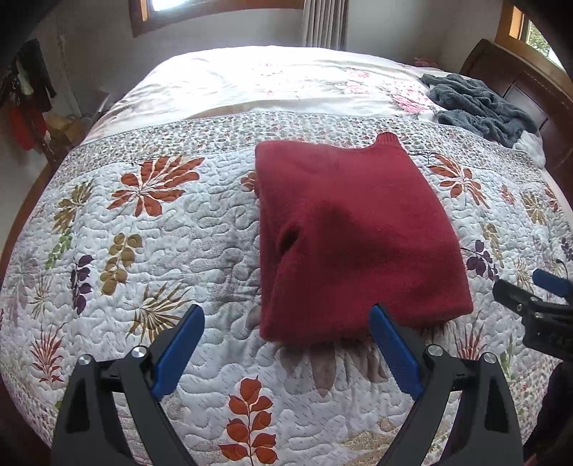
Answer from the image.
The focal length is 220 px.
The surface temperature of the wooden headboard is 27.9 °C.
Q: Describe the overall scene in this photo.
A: The photo looks down over a bed in a room, covered by a pale quilt with a leaf print. A folded dark red cloth lies on the quilt, and a crumpled dark grey item rests near the wooden headboard. Black and blue gripper parts reach in from the bottom and right edges.
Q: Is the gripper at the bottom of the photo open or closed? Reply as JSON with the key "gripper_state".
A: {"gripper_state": "open"}
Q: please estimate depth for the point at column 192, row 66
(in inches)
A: 27.4
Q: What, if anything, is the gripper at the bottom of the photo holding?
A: It isn't holding anything.
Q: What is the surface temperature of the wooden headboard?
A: The wooden headboard's surface temperature is 27.9 °C.
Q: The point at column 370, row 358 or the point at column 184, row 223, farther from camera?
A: point at column 184, row 223
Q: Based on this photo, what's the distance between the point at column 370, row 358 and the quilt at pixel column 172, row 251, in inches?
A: 10.0
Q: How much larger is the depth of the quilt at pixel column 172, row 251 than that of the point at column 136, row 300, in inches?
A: 1.5
